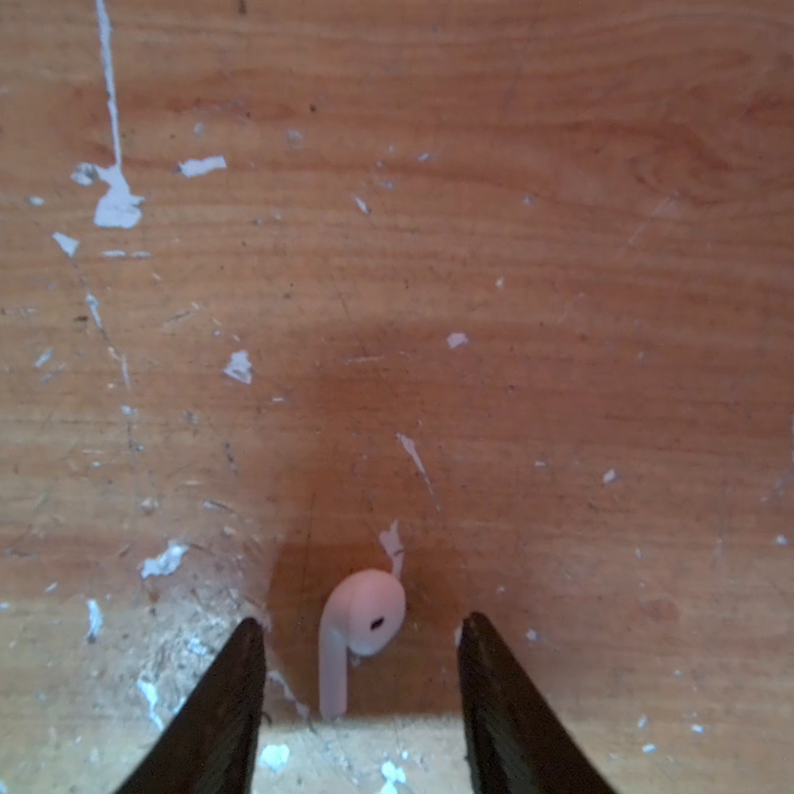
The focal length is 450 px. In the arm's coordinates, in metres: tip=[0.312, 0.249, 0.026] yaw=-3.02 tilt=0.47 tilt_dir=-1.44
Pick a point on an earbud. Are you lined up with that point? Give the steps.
Earbud: at (364, 613)
Going straight down, the gripper lands at: (360, 626)
Offset right in the picture ~ 0.000 m
Offset up in the picture ~ 0.003 m
Picture right, in the arm's axes = (cos(yaw), sin(yaw)) = (cos(-3.02), sin(-3.02)) = (-0.993, -0.121)
Picture up, in the arm's axes = (-sin(yaw), cos(yaw)) = (0.121, -0.993)
Move = offset right * picture right + offset up * picture up = 0.000 * (-0.993, -0.121) + 0.003 * (0.121, -0.993) = (0.000, -0.003) m
Goal = tip + move = (0.312, 0.249) + (0.000, -0.003) = (0.312, 0.246) m
Length of the move = sqrt(0.000**2 + (-0.003)**2) = 0.003 m
Lined up (within 0.02 m)? 0.003 < 0.02, so yes
